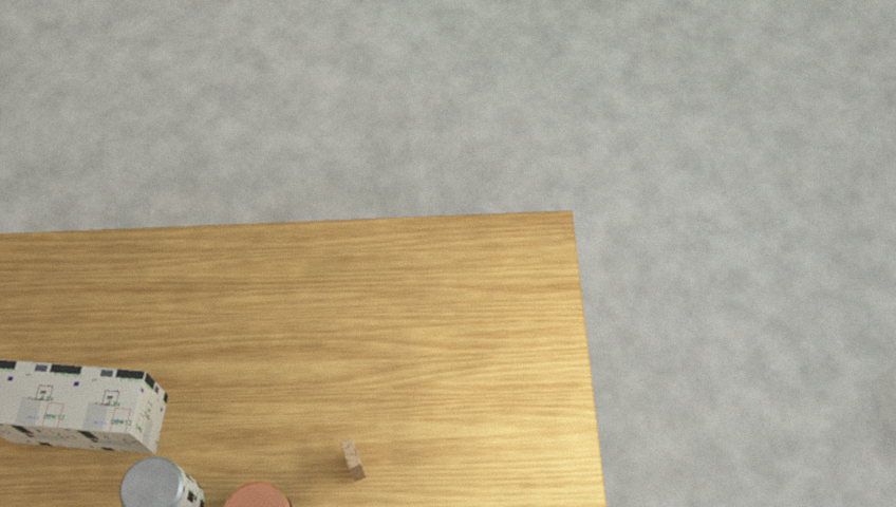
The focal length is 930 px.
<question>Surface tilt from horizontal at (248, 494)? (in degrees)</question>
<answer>0</answer>
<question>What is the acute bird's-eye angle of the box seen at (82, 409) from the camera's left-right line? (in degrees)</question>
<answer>5</answer>
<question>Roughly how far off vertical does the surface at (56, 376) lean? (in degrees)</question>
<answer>90</answer>
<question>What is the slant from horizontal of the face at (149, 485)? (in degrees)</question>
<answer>0</answer>
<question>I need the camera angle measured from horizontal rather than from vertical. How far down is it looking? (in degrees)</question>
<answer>64</answer>
